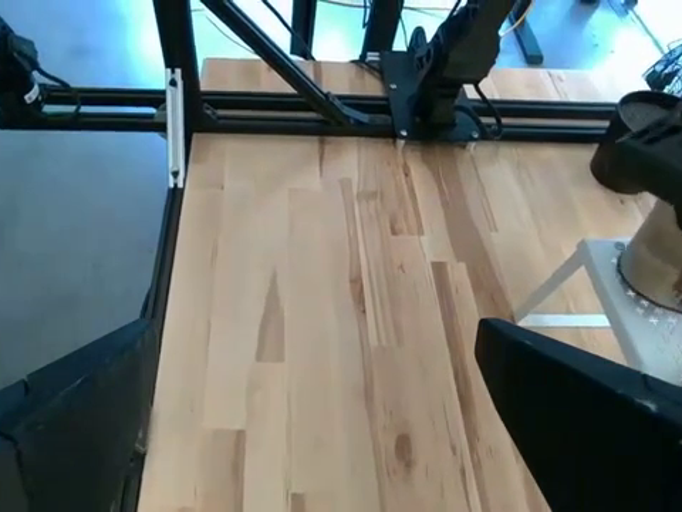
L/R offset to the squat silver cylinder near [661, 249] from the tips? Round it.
right by 27 centimetres
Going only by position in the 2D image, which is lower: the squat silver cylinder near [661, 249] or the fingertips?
the fingertips
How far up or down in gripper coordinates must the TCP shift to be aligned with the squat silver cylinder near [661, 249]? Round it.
down by 6 centimetres
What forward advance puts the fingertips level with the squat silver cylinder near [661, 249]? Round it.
23 centimetres
